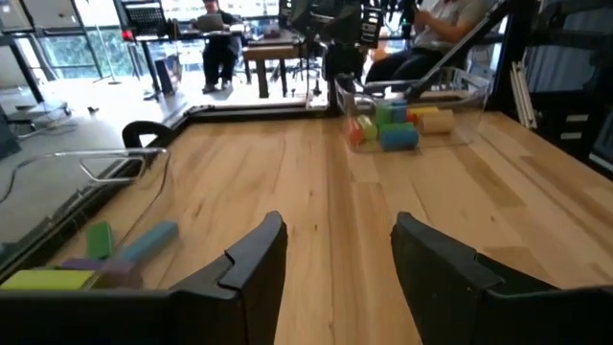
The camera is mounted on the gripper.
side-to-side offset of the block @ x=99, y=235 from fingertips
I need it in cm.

Left: 26.1 cm

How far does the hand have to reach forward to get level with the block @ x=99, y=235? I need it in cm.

~22.2 cm

